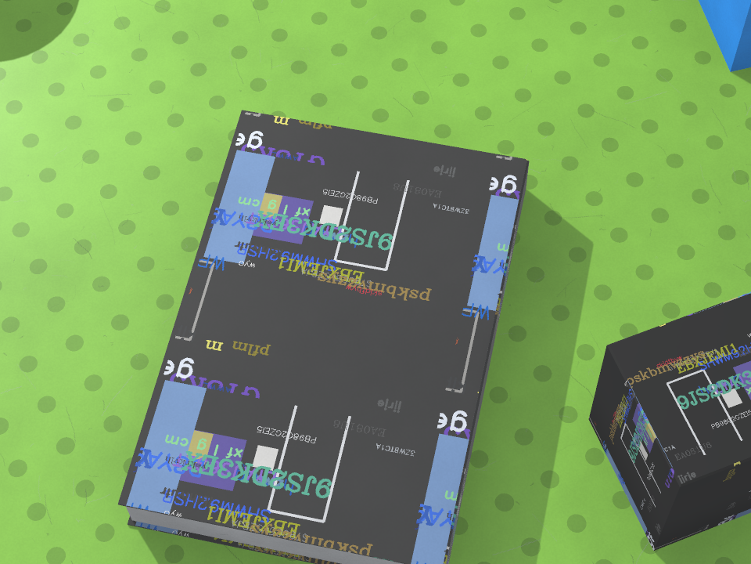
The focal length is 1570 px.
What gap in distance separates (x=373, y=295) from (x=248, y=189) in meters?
0.08

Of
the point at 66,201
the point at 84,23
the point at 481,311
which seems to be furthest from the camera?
the point at 84,23

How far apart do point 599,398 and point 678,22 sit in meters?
0.22

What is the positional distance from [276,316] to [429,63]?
0.17m

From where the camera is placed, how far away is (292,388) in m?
0.66

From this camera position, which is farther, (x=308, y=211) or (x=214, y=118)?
(x=214, y=118)

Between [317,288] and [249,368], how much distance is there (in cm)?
4.7

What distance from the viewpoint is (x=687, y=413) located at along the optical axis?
0.59 metres

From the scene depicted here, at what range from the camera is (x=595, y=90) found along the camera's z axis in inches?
29.67

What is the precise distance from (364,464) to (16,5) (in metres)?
0.31

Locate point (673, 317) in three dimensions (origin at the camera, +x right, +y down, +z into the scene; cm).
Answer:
(13.2, 1.6, 69.5)

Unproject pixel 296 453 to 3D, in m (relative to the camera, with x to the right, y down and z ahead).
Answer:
(-0.032, 0.070, 0.641)

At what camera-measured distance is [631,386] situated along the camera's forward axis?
599mm

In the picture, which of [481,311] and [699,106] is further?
[699,106]

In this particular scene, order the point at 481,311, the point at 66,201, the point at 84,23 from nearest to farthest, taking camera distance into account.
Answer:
1. the point at 481,311
2. the point at 66,201
3. the point at 84,23

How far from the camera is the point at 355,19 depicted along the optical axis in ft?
2.55

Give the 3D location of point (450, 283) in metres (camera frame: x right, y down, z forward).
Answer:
(0.032, 0.001, 0.677)

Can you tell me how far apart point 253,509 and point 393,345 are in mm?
92

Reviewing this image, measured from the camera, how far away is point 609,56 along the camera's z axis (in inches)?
30.04

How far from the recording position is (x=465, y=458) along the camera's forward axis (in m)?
0.64

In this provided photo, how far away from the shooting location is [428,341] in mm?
664

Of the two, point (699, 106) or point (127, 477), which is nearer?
point (127, 477)

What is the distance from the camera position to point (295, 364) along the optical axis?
0.66m
